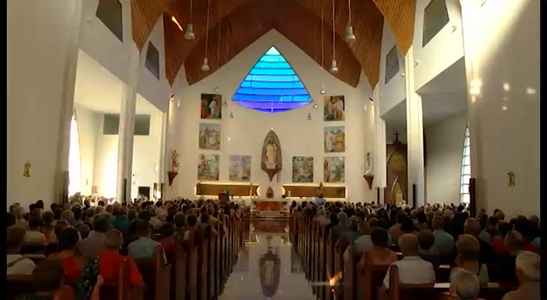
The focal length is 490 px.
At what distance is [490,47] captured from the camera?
35.7 ft

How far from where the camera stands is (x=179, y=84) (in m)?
24.9

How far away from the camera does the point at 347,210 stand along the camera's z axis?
11289 mm

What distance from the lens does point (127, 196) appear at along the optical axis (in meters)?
16.7

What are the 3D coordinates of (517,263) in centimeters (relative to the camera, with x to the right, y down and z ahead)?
(166, 77, 333)

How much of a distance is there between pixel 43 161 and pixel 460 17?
10.8 m

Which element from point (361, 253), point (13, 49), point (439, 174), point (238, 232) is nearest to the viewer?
point (361, 253)

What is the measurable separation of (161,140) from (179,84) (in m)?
4.15

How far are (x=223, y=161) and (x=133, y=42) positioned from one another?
1001 cm

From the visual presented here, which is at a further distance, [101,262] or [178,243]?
[178,243]

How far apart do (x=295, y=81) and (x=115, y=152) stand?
10138 millimetres

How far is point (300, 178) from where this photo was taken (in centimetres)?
2564

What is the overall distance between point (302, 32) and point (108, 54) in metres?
12.1

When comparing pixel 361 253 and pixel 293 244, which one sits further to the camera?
pixel 293 244

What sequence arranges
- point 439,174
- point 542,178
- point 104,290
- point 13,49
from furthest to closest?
point 439,174 → point 13,49 → point 104,290 → point 542,178

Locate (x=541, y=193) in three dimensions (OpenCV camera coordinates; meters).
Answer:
(1.46, 0.24, 2.67)

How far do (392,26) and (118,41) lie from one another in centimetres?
938

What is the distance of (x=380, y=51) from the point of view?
21.4 meters

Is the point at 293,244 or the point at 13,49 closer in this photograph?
the point at 13,49

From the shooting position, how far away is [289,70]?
86.8ft

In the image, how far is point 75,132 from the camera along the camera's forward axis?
67.2 feet

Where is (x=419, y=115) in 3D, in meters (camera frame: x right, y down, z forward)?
(4.96, -1.16, 16.56)

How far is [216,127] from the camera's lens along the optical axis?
2572cm
